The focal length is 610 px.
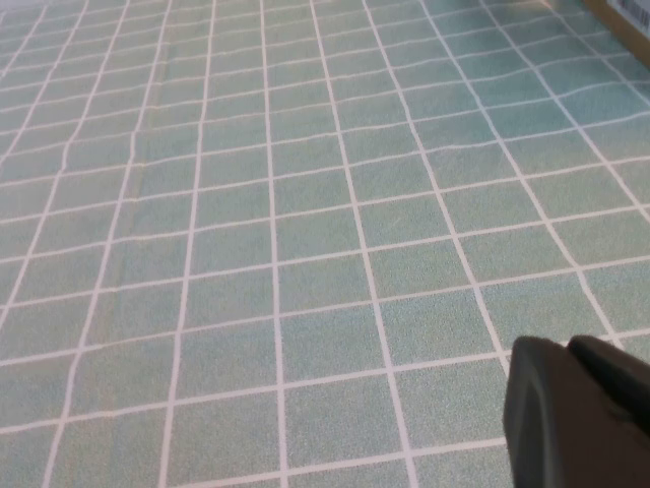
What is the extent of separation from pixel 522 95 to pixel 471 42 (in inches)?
3.46

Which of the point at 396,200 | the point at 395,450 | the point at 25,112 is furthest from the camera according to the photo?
the point at 25,112

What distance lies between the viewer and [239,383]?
268 mm

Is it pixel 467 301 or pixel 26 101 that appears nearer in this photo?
pixel 467 301

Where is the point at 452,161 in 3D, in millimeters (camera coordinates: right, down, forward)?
(78, -54, 365)

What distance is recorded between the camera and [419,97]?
0.42 m

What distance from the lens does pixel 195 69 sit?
503mm

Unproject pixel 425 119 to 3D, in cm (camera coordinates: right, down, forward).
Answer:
(6.8, -8.7, 40.1)

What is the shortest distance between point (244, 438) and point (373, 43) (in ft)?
1.16

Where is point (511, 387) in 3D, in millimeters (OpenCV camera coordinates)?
(33, 23, 106)

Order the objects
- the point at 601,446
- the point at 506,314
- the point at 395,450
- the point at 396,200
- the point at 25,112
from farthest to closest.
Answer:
the point at 25,112 > the point at 396,200 > the point at 506,314 > the point at 395,450 > the point at 601,446

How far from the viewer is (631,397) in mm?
87

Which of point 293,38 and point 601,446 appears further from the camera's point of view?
point 293,38

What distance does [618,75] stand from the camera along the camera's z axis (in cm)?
40.6

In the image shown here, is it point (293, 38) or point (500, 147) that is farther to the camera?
point (293, 38)

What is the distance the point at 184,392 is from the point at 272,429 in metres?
0.05

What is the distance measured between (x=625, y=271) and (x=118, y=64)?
43.2cm

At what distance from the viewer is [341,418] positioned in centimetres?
24.8

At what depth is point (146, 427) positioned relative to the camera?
0.846 ft

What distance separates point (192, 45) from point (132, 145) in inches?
6.12

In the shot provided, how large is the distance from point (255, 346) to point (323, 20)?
1.176 feet

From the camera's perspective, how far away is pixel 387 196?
349 mm

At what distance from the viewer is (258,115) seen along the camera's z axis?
1.430 feet
